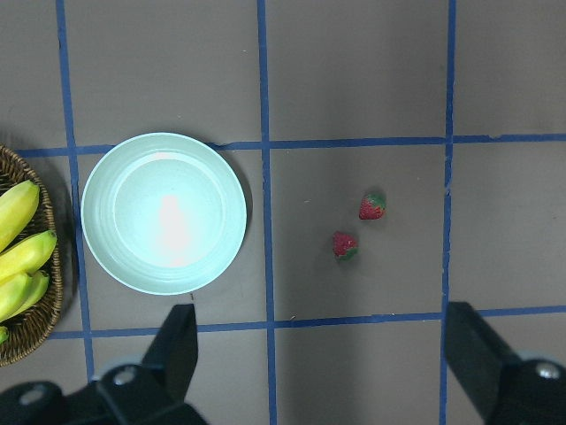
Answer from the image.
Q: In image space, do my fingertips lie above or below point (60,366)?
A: Above.
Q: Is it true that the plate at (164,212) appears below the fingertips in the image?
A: No.
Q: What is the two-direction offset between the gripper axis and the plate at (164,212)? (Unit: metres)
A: Left: 0.176 metres, then down: 0.038 metres.
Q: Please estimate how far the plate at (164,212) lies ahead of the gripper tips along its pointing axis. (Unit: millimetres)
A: 352 millimetres.
